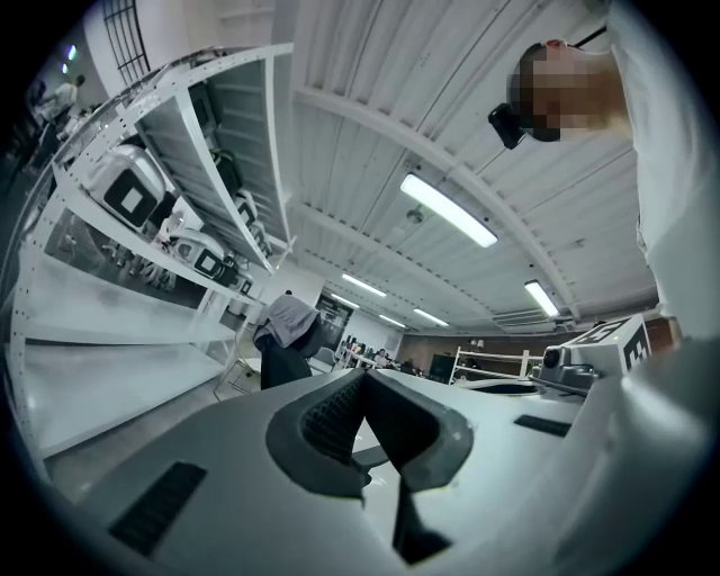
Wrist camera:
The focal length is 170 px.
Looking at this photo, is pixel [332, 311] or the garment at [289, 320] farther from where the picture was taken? pixel [332, 311]
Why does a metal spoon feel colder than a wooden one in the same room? Metal conducts heat away from your hand faster than wood does.
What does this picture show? It shows a wide fisheye view of a workshop-like room, with metal shelving on one side and a person in white on the other.
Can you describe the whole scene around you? You are in a large indoor workspace with a ribbed white ceiling. Tall white metal shelves on the left hold pale devices with black-and-white square markers, and a person in a white top with a blurred face stands close by on the right. A pale surface with a dark-rimmed opening fills the foreground, and more furniture and equipment can be seen farther back.
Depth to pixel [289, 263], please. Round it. ~5.0 meters
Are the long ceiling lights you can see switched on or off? The long ceiling lights are switched on.
